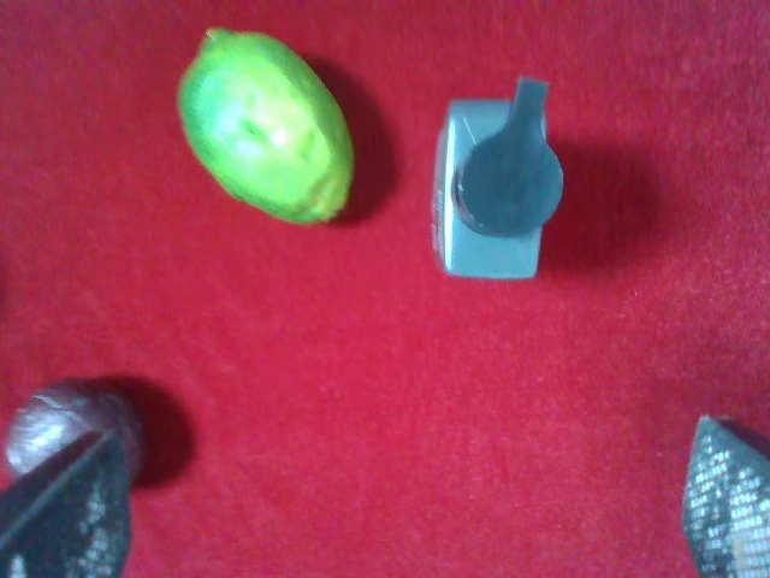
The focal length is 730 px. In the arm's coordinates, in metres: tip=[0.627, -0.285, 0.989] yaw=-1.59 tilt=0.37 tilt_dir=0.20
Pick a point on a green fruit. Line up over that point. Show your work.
Green fruit: pixel (262, 123)
Going straight down, the gripper lands at: (418, 329)
Error right in the image ≈ -0.063 m
Error up in the image ≈ 0.090 m
Image right, in the arm's axes = (cos(yaw), sin(yaw)) = (cos(-1.59), sin(-1.59)) = (-0.019, -1.000)
Image up, in the arm's axes = (-sin(yaw), cos(yaw)) = (1.000, -0.019)
Move = error right × image right + error up × image up = -0.063 × (-0.019, -1.000) + 0.090 × (1.000, -0.019) = (0.091, 0.061) m
New position = tip + move = (0.627, -0.285) + (0.091, 0.061) = (0.718, -0.224) m
Length of the move = √(0.091² + 0.061²) = 0.110 m
Lined up before the move (within 0.02 m)? 0.110 ≥ 0.02, so no
